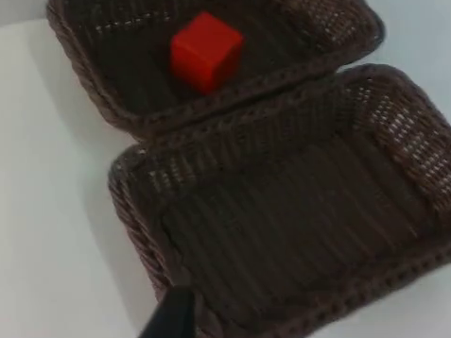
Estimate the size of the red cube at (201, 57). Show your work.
Real size ~ 6.6 cm
Edges: (186, 81), (224, 23)
Size in pixels = sqrt((224 - 186)**2 + (81 - 23)**2) = 69 px
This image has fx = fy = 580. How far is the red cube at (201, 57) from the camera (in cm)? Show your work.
Depth = focal length * real size / size in pixels = 580 * 6.6 / 69 = 55.5 cm
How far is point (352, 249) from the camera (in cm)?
49.2
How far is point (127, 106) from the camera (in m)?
0.55
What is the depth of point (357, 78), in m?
0.53
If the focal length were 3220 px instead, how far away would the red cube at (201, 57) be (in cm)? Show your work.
Depth = focal length * real size / size in pixels = 3220 * 6.6 / 69 = 308.0 cm
